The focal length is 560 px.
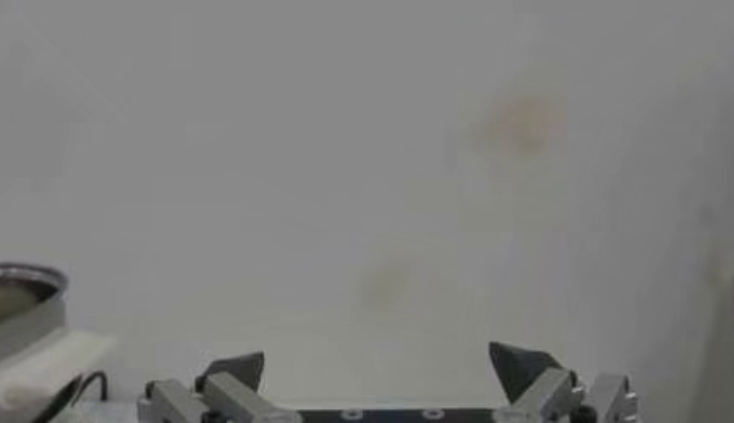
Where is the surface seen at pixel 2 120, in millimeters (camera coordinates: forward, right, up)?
(638, -423, 106)

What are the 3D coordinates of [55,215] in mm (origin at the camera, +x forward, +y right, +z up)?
(654, -371, -5)

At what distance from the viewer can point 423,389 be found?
2.195 feet

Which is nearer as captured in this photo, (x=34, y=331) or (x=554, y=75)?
(x=34, y=331)

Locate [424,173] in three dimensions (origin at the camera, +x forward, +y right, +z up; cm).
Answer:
(62.7, 6.4, 4.2)

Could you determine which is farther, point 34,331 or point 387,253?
point 387,253

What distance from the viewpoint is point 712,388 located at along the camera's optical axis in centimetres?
65.4

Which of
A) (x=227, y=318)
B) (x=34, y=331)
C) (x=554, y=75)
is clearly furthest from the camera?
(x=227, y=318)

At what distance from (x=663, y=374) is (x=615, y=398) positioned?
0.58m

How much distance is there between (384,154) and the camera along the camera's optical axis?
62.6cm

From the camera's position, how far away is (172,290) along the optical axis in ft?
2.17

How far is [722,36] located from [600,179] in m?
0.19

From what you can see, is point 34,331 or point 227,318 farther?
point 227,318

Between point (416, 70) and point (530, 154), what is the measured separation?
15.4 cm

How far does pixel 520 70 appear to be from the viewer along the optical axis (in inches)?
23.83

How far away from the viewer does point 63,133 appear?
637 mm

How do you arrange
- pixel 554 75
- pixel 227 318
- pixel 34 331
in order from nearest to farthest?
pixel 34 331 → pixel 554 75 → pixel 227 318

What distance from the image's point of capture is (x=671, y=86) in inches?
23.73

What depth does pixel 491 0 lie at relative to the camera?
59.5 centimetres

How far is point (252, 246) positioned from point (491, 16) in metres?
0.36

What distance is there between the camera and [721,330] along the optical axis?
0.64 meters

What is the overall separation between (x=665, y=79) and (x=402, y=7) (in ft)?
0.94

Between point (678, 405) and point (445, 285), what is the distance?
31.2 cm
